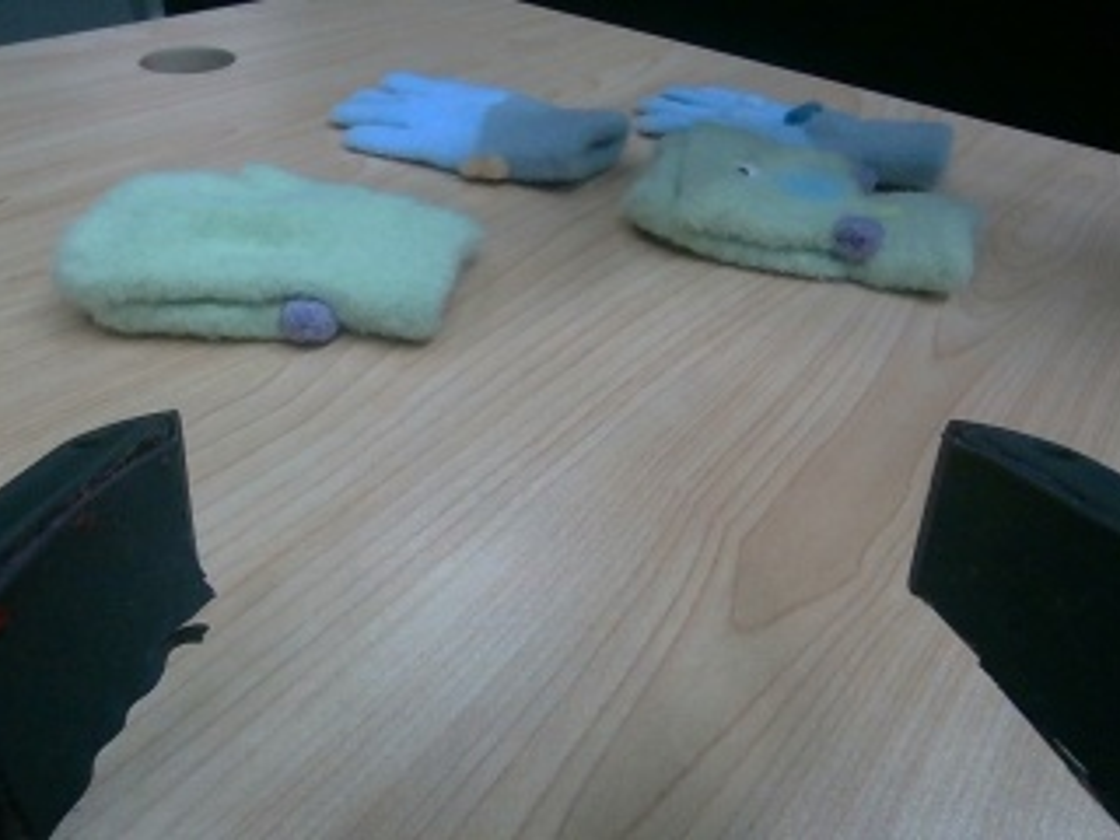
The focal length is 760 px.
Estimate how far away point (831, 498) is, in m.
0.18
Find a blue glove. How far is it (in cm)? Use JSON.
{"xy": [470, 131], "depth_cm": 31.2}
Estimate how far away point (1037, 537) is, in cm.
7.3
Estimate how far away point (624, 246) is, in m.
0.27
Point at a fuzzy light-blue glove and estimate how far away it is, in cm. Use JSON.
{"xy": [897, 148], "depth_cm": 30.7}
